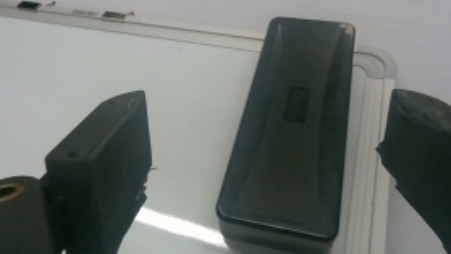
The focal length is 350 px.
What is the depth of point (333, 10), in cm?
26.7
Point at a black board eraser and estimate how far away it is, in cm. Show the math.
Location: (282, 188)
Edge pixels: (238, 131), (345, 141)
Apparent size = sqrt((345 - 238)^2 + (141 - 131)^2) = 107 px
True size ≈ 4.8 cm
Distance = focal length * true size / apparent size = 350 * 4.8 / 107 = 15.7 cm
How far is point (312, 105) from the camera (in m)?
0.17
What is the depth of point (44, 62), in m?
0.25
